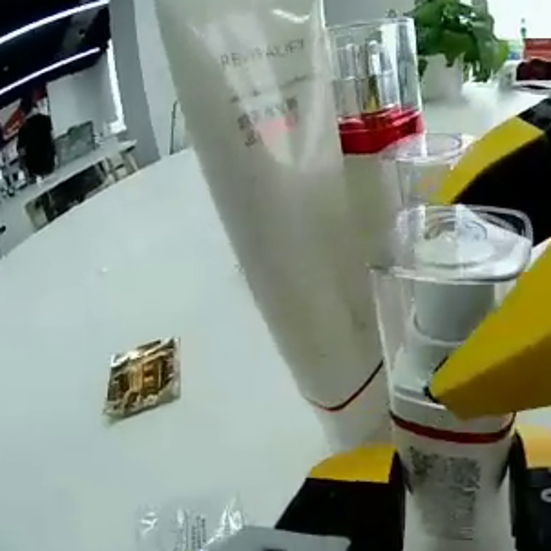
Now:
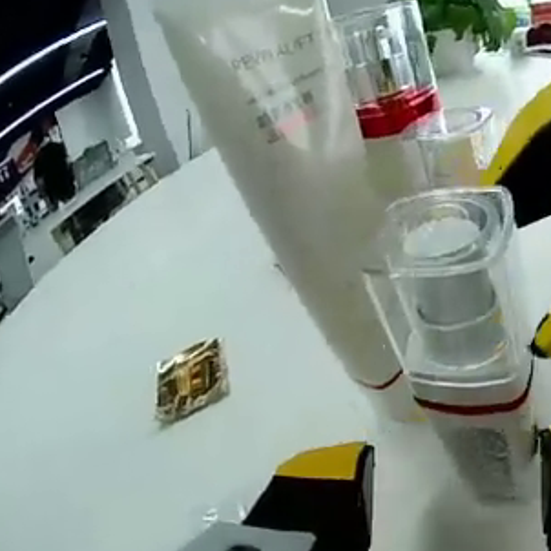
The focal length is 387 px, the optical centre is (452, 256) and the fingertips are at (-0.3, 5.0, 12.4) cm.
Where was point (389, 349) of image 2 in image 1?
[348, 370]
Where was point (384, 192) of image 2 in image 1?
[358, 210]
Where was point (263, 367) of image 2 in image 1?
[217, 374]
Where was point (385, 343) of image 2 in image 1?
[344, 364]
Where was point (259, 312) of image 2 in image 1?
[219, 318]
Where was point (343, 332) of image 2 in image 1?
[300, 350]
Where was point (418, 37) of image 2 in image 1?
[410, 58]
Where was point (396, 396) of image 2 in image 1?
[349, 420]
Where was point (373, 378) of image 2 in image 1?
[325, 399]
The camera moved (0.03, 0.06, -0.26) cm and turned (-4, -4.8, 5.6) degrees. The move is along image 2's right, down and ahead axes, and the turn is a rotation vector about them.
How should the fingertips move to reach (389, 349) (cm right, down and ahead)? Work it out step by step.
Same point in image 1: (348, 370)
Lens distortion: small
Without the rotation = (348, 370) rotated by (4, 4.8, -5.6) degrees = (393, 347)
Shift in x = 393 − 389 = 4 px, too small to triangulate
Estimated depth ≈ 14.7 cm
Right of the camera = (x − centre x) × depth / focal length = (389 − 452) × 14.7 / 387 = -2.4 cm
Down from the camera = (y − centre y) × depth / focal length = (349 − 256) × 14.7 / 387 = 3.5 cm
From the fingertips = (right, down, depth) − fingertips = (-2.4, 3.5, 14.7) − (-0.3, 5.0, 12.4) = (-2.1, -1.5, 2.3) cm
If I closed now, would that point be between the fingertips? no
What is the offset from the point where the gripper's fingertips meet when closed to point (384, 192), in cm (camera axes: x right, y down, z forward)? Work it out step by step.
Same point in image 1: (358, 210)
Lens distortion: small
Without the rotation = (358, 210) rotated by (4, 4.8, -5.6) degrees = (386, 191)
Shift in x = 386 − 384 = 2 px, too small to triangulate
Estimated depth ≈ 14.2 cm
Right of the camera = (x − centre x) × depth / focal length = (384 − 452) × 14.2 / 387 = -2.5 cm
Down from the camera = (y − centre y) × depth / focal length = (192 − 256) × 14.2 / 387 = -2.3 cm
From the fingertips = (right, down, depth) − fingertips = (-2.5, -2.3, 14.2) − (-0.3, 5.0, 12.4) = (-2.2, -7.3, 1.8) cm
If I closed now, would that point be between the fingertips? no
